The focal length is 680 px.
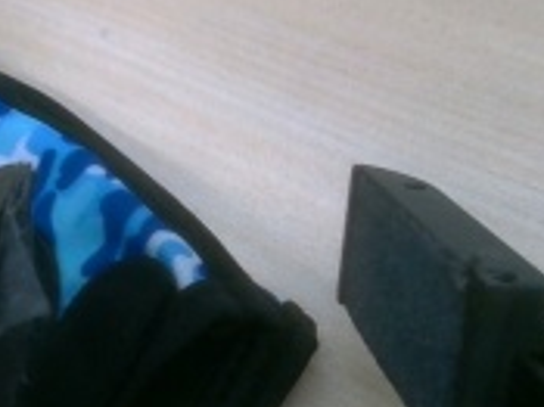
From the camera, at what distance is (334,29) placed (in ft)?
0.52

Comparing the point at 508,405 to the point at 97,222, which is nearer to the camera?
the point at 508,405

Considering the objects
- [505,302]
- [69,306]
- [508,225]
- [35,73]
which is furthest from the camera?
[35,73]

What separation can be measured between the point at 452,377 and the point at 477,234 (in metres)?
0.02

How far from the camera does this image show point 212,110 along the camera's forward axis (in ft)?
0.51

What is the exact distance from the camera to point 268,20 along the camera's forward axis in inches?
6.38

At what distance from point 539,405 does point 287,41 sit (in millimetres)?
104

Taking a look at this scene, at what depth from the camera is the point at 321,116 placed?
151mm

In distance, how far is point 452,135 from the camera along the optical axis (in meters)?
0.15

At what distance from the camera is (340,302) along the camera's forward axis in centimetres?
13.3

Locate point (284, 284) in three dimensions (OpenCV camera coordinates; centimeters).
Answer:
(0.2, 1.6, 13.9)

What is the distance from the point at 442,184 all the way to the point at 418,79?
25 mm

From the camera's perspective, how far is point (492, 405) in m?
0.08

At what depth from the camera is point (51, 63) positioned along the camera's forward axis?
165mm

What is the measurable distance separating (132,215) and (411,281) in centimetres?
6.0

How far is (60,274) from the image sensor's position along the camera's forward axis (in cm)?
12.1

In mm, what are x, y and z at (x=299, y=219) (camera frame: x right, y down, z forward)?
(5, 3, 143)

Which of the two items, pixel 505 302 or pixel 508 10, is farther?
pixel 508 10

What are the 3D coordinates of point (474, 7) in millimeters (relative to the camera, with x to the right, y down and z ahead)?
(43, -43, 157)

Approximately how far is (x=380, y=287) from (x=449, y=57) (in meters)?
0.07

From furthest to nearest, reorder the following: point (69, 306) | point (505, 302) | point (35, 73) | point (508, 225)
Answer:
point (35, 73) > point (508, 225) > point (69, 306) > point (505, 302)

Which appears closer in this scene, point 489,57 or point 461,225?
point 461,225

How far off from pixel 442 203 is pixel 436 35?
7.7cm
